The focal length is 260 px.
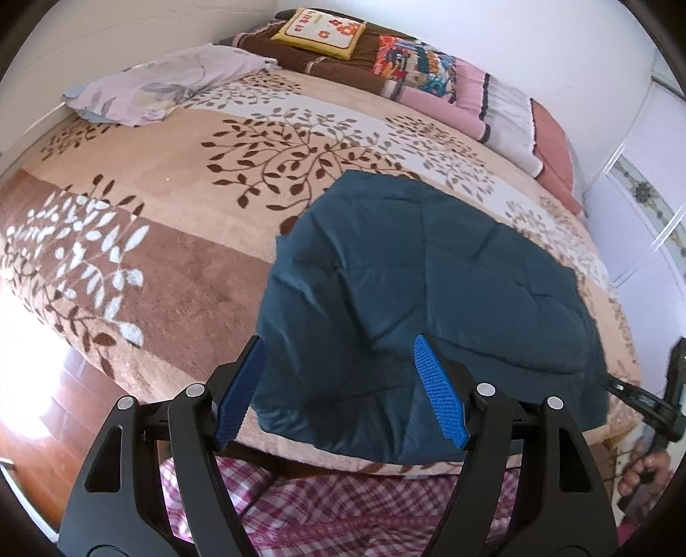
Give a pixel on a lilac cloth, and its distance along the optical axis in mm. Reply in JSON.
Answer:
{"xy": [163, 86], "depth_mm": 388}

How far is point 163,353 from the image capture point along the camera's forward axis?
188mm

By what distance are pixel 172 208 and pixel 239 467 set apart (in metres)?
0.291

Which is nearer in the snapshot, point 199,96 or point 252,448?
point 252,448

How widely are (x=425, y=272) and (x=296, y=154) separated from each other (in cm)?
30.1

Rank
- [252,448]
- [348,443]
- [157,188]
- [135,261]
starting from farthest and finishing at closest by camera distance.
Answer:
1. [157,188]
2. [135,261]
3. [252,448]
4. [348,443]

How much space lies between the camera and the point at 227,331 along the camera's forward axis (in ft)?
0.716

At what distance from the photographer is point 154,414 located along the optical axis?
61mm

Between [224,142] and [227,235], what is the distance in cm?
22.3

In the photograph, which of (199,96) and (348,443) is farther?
(199,96)

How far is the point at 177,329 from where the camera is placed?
8.01 inches

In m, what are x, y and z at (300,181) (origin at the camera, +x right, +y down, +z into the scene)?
(-0.055, -0.131, 0.357)

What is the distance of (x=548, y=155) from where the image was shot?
3.098 ft

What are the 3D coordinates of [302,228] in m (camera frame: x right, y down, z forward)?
(-0.031, -0.039, 0.222)

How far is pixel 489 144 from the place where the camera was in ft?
2.810

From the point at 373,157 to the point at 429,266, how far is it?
1.079 ft

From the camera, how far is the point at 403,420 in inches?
6.28

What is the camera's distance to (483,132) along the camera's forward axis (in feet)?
2.745

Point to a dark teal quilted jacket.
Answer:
[429,291]
